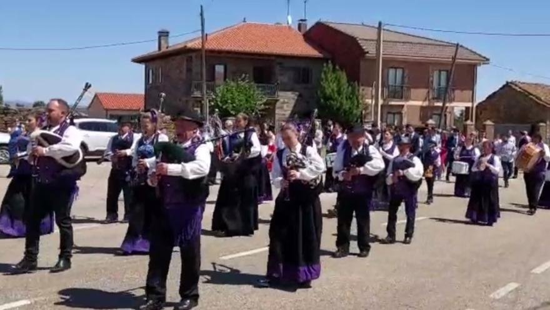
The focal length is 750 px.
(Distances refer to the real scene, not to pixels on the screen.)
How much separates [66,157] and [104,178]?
1387 cm

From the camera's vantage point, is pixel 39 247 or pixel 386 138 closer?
pixel 39 247

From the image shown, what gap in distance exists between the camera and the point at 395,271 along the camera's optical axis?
890 cm

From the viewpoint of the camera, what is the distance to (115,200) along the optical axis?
12.1 meters

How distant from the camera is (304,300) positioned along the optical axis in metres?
7.29

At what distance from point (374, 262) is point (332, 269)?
0.83 m

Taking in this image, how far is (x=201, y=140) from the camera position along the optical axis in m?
6.75

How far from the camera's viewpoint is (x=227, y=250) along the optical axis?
984 cm

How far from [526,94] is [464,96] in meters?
4.70

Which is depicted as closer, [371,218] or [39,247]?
[39,247]

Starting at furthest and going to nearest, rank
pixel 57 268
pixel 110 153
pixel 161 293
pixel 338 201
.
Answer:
pixel 110 153 → pixel 338 201 → pixel 57 268 → pixel 161 293

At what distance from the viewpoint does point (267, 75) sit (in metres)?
46.0

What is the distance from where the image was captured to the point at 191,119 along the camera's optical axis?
6695mm

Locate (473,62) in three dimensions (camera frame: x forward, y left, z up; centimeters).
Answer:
(4906, -1299, 606)

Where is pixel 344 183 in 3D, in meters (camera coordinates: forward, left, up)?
(9.34, -0.87, -0.36)

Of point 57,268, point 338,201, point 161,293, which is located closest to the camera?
point 161,293

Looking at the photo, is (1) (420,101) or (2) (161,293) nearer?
(2) (161,293)

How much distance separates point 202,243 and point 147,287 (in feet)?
12.3

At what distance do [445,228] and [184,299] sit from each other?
286 inches

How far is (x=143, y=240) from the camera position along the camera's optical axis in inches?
365

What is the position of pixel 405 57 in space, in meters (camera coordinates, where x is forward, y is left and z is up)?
(46.84, -8.15, 6.06)

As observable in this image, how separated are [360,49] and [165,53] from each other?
1185 cm

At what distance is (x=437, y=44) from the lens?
49.8 m
